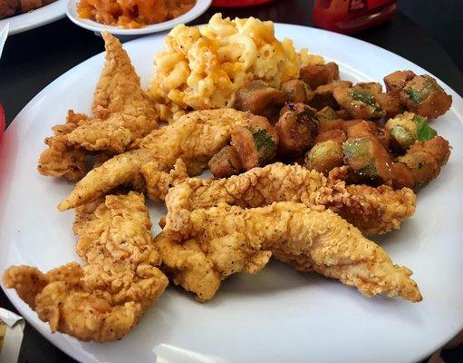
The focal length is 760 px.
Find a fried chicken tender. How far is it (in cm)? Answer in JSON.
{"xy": [287, 187], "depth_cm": 38.0}
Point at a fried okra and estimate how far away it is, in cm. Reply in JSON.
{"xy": [366, 101], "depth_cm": 42.8}
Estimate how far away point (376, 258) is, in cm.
34.6
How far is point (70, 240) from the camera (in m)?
0.38
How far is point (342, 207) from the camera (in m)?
0.37
